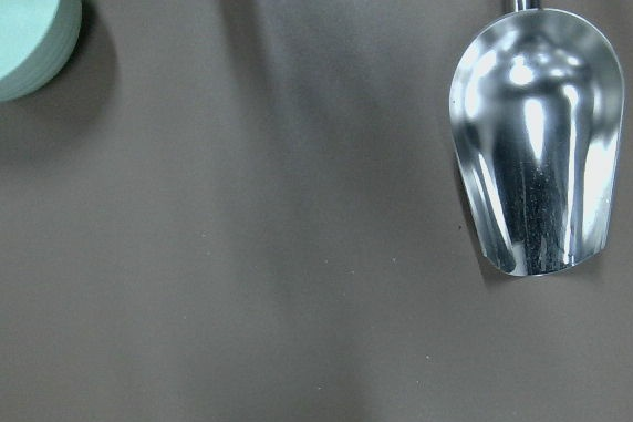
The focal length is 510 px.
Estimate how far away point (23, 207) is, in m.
0.346
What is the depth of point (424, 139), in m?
0.326
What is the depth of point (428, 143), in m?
0.326
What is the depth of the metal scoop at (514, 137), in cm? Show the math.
Actual span ≈ 9.0 cm
Edges: (454, 137), (619, 137)
Apparent span = 619 − 454 = 165 px
Depth = focal length × actual span ÷ apparent span = 510 × 9.0 ÷ 165 = 27.8 cm
